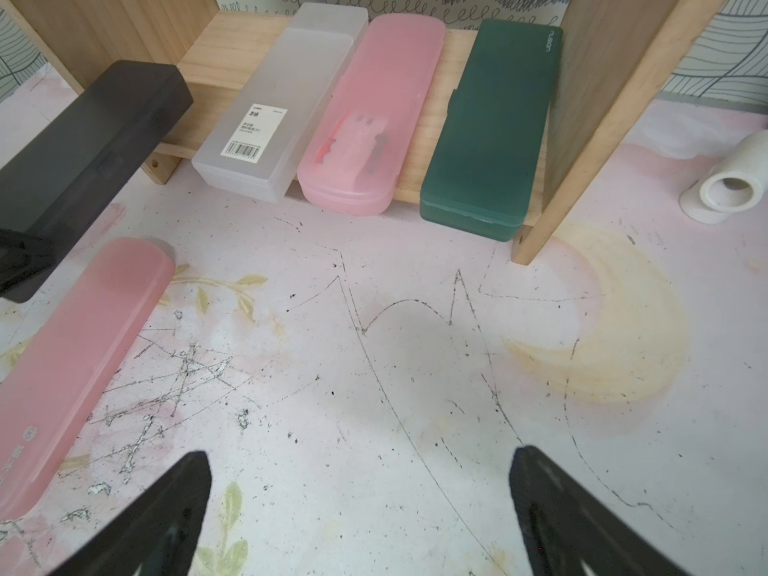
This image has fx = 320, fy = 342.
Prompt: The dark green case seen at (488, 130): still ahead of the fingertips after they advance 100 millimetres in the direction they face? (yes/no)
Response: Yes.

Prompt: The pink case seen at (369, 119): still ahead of the fingertips after they advance 100 millimetres in the direction they face? (yes/no)
Response: Yes.

Prompt: What is the two-direction offset between the gripper axis and the pink case seen at (369, 119)? Roughly is fine.
Response: Right by 8 millimetres, up by 81 millimetres.

Prompt: Which horizontal and vertical shift centers the end effector on the dark green case seen at (488, 130)? Roughly is fine.
Response: Right by 93 millimetres, up by 75 millimetres.

